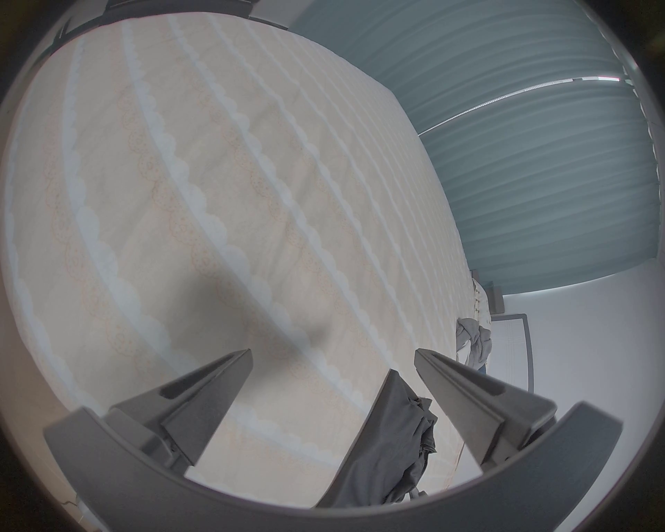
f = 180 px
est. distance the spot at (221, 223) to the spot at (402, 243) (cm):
30.3
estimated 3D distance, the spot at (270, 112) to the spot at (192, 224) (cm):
16.7
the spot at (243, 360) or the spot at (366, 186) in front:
spot at (243, 360)
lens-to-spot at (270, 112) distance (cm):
16.7
